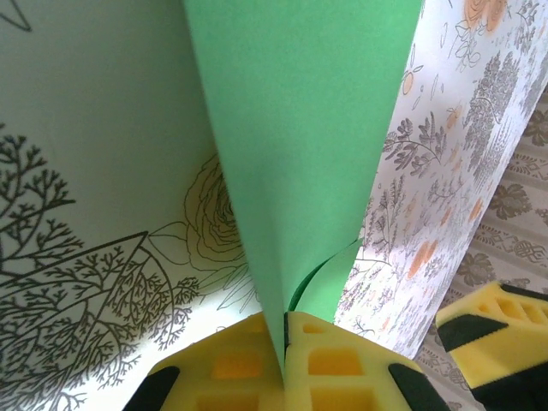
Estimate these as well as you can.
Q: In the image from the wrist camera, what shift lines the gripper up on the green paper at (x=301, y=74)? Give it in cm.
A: 0.4 cm to the right and 6.5 cm up, roughly.
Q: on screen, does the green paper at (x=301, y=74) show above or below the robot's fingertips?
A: In the image, the green paper at (x=301, y=74) is above the robot's fingertips.
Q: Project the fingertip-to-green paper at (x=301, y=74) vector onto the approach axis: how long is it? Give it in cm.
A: 1.8 cm.
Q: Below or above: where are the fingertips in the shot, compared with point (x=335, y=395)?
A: In the shot, the fingertips are above point (x=335, y=395).
